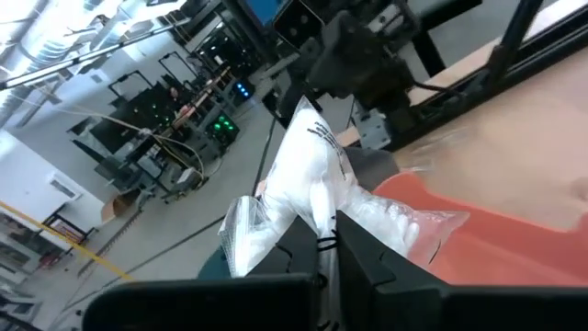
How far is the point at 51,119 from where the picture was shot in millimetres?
4484

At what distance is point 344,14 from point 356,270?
253mm

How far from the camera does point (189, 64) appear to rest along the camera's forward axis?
5.022 m

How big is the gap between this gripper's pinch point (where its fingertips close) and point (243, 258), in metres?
0.033

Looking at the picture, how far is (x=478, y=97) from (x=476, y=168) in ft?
0.466

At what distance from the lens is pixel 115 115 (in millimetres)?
4043

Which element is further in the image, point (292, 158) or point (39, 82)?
point (39, 82)

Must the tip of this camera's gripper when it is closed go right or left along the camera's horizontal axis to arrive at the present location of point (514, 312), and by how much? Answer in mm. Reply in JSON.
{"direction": "right", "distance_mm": 17}

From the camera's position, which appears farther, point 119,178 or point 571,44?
point 119,178

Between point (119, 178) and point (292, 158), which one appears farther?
point (119, 178)

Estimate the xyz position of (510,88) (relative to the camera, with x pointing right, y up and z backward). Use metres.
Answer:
(0.319, 0.119, -0.439)

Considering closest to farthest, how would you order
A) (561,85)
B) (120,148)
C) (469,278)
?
1. (469,278)
2. (561,85)
3. (120,148)

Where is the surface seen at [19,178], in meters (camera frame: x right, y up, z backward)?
(-4.135, -0.157, -4.401)

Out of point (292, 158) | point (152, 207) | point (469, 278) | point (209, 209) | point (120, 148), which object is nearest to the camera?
point (292, 158)

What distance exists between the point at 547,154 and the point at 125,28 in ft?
19.263

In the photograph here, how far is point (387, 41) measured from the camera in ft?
0.916

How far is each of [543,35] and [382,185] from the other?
1.204ft

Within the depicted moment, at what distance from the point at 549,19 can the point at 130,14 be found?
5760 mm

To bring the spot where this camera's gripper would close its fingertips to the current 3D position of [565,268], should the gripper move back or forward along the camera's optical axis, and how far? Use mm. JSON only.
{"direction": "forward", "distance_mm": 128}

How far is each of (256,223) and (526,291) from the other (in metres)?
0.094

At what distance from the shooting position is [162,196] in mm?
4613

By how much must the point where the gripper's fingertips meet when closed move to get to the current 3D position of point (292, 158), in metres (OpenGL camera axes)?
(-0.012, 0.023, -0.003)

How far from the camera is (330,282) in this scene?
0.286 feet

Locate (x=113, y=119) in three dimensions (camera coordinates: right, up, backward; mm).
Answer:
(-2489, 669, -4016)

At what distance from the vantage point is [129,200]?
5.182m

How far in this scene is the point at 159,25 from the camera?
4935 millimetres

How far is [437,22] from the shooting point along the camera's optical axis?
2.472ft
